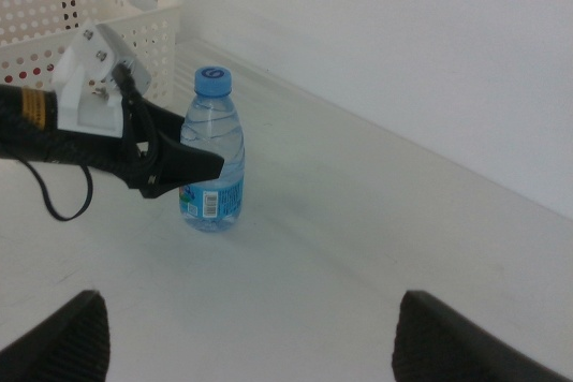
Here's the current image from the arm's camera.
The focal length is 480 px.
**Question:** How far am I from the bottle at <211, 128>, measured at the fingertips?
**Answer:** Around 0.32 m to the bottle at <211, 128>.

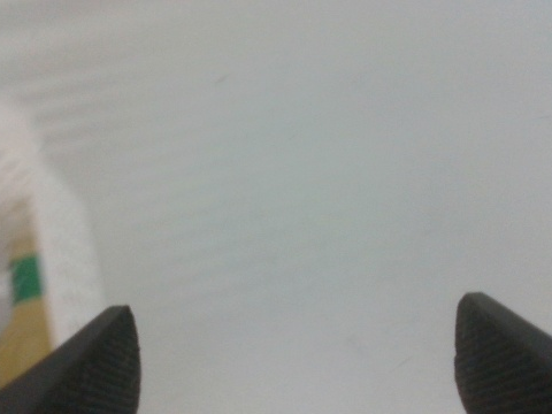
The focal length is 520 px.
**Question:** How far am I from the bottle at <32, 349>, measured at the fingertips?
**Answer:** Around 0.25 m to the bottle at <32, 349>.

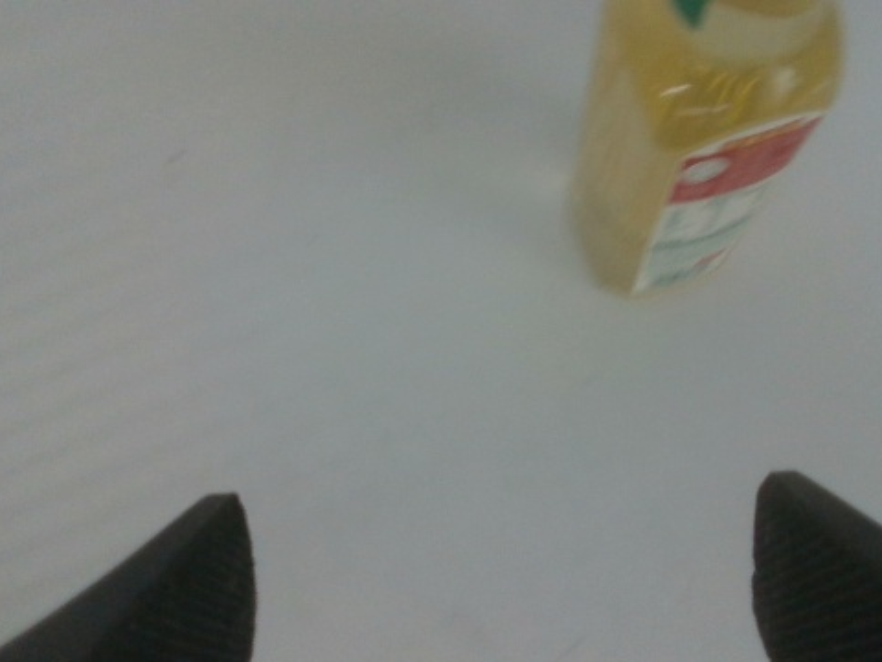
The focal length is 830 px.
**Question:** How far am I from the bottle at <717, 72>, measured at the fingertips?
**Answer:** Around 0.15 m to the bottle at <717, 72>.

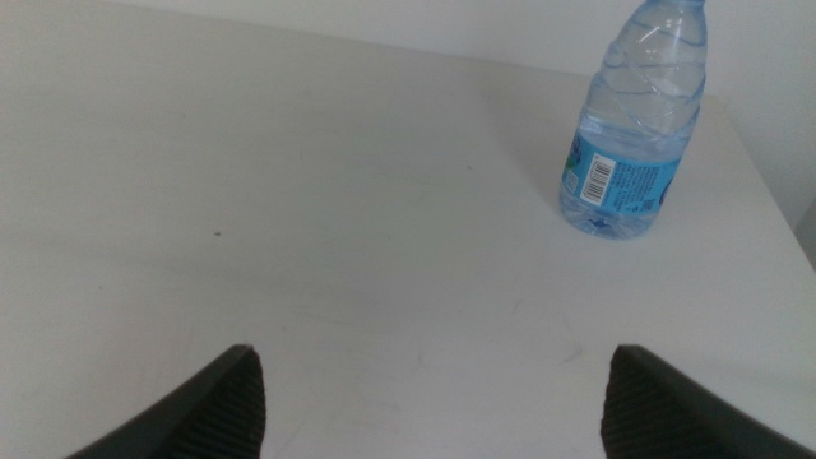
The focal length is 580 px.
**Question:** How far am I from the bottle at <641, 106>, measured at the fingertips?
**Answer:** Around 0.26 m to the bottle at <641, 106>.

